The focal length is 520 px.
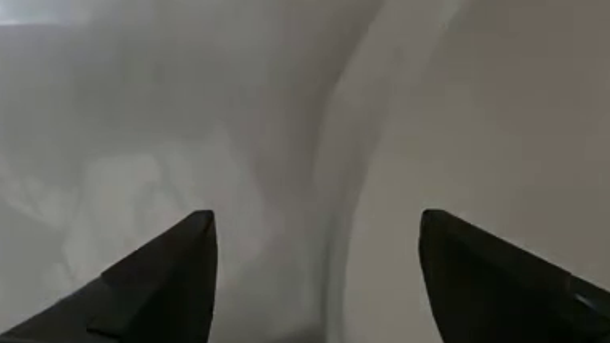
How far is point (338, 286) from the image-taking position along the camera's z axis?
0.18 m

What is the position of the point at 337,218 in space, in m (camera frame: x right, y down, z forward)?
(0.010, 0.015, 0.170)

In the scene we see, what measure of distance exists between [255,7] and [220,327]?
10.0cm

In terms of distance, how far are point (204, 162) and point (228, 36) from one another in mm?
37

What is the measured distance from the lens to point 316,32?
149mm

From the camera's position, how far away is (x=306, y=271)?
17.3 centimetres

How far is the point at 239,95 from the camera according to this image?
0.480ft

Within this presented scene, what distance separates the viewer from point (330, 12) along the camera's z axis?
149 mm

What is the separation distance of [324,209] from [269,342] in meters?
0.05

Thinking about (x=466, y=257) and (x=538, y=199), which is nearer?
(x=466, y=257)

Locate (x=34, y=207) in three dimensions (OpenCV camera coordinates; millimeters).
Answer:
(-73, 10, 135)

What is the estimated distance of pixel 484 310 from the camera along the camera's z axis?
3.27 inches

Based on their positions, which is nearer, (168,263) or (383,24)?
(168,263)

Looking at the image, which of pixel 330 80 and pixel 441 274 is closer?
pixel 441 274

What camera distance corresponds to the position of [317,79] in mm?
154

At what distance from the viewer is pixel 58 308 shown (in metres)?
0.07

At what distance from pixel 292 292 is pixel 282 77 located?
72 mm

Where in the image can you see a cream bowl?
(586, 93)
